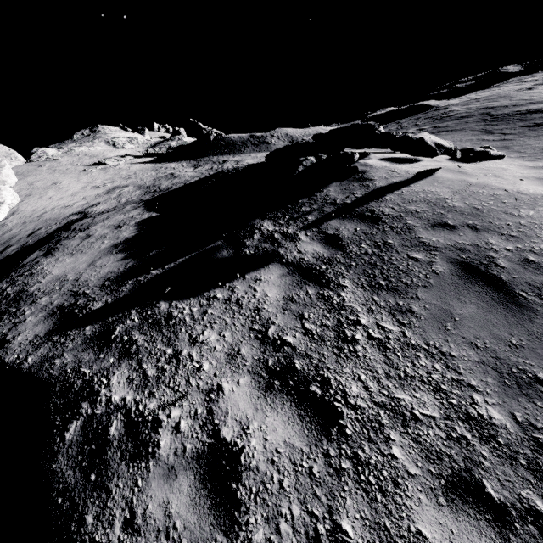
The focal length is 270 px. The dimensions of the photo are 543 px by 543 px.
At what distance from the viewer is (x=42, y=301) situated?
527cm

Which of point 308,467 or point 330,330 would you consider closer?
point 308,467

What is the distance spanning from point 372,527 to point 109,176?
3631 centimetres

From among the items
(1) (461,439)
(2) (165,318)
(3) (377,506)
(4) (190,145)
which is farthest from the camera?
(4) (190,145)

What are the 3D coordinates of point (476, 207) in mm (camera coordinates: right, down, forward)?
(3941, -1232, 5223)

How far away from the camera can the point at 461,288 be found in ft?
12.6

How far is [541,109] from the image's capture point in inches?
513

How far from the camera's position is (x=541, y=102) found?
15094 mm

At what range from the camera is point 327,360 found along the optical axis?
10.5 ft

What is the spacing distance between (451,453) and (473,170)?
6950 mm

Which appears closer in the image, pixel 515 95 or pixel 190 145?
pixel 515 95

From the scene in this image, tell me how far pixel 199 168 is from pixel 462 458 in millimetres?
32080

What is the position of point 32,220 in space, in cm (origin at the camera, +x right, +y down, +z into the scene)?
(-1630, -350, 1853)

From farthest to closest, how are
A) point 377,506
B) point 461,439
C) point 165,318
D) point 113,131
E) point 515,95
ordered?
point 113,131
point 515,95
point 165,318
point 461,439
point 377,506

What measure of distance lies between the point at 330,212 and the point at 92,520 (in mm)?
5910

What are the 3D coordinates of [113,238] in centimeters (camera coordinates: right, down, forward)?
(-482, -99, 827)

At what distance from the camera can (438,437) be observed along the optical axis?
2.48 m

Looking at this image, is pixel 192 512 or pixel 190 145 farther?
pixel 190 145

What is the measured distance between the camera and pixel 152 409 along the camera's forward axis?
2799 millimetres

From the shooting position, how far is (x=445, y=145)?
539 cm

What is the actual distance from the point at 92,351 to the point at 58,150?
178ft

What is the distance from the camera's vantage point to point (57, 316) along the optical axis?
4.55 metres

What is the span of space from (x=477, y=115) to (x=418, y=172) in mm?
13251
